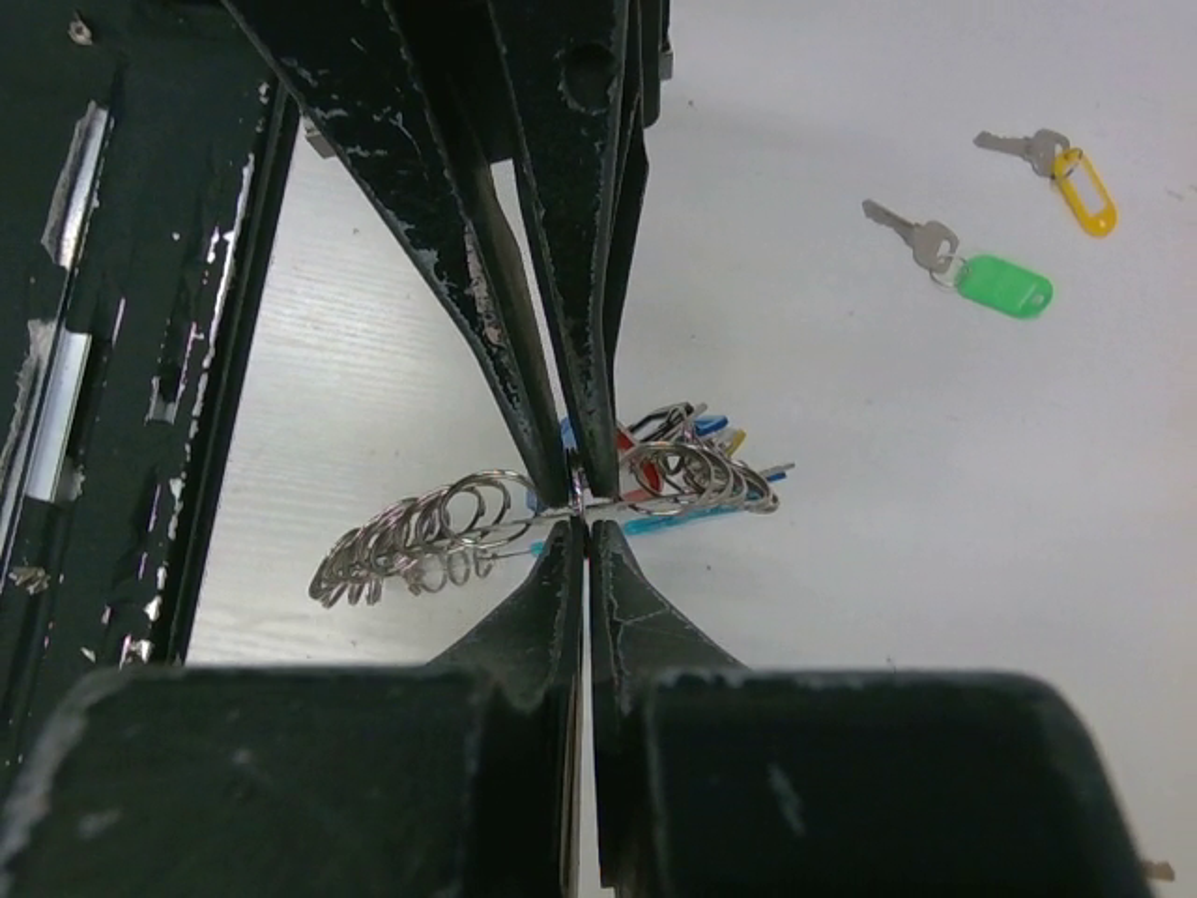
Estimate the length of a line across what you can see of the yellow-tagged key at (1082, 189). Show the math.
Actual size: about 4.7 cm
Opposite edges: (1062, 154), (1107, 232)
Size in pixels = sqrt((1107 - 1062)^2 + (232 - 154)^2) = 90 px
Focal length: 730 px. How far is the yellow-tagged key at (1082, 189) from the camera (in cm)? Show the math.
Depth = focal length * actual size / size in pixels = 730 * 4.7 / 90 = 38.1 cm
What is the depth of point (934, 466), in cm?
34.8
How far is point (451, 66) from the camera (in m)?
0.10
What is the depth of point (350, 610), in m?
0.30
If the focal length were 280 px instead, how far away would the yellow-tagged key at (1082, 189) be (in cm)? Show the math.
Depth = focal length * actual size / size in pixels = 280 * 4.7 / 90 = 14.6 cm
